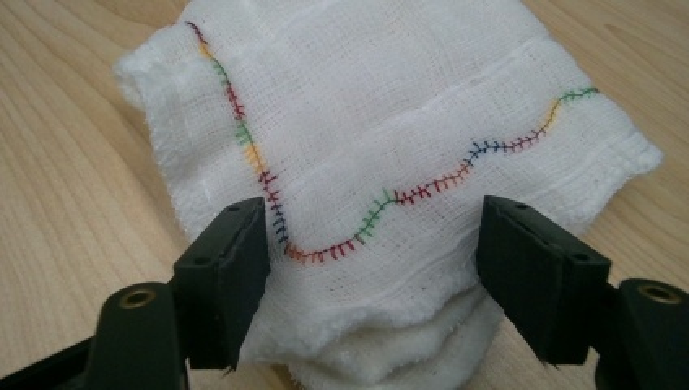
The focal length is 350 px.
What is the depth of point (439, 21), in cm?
10.8
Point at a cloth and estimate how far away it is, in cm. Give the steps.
Pixel: (366, 111)
Edges: (181, 220), (561, 47)
Size in the image = sqrt((561 - 181)^2 + (220 - 47)^2) = 418 px
Real size: about 12.5 cm
Distance from the camera = focal length * real size / size in the image = 350 * 12.5 / 418 = 10.5 cm
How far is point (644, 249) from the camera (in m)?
0.118
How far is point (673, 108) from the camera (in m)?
0.147
